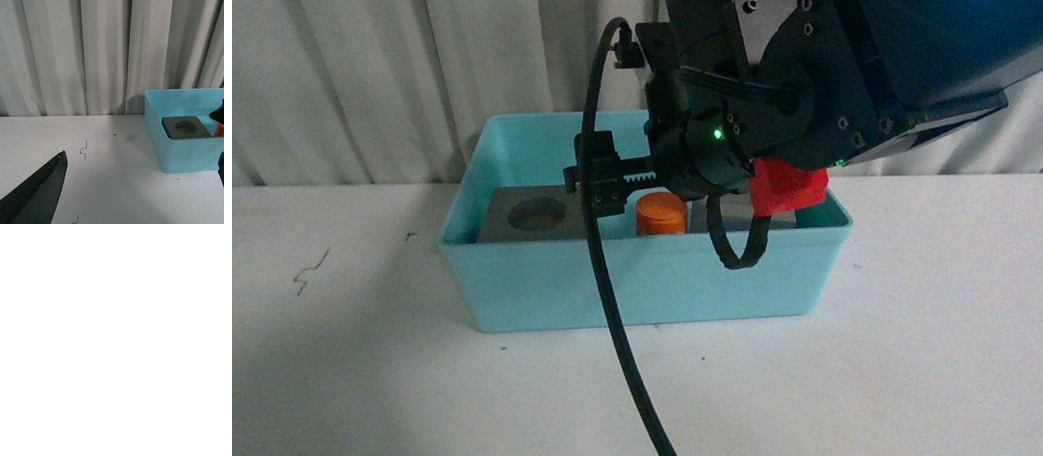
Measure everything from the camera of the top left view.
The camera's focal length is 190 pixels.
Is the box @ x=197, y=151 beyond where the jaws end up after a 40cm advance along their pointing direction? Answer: nope
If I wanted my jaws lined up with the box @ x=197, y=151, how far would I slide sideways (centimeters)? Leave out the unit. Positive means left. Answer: -14.2
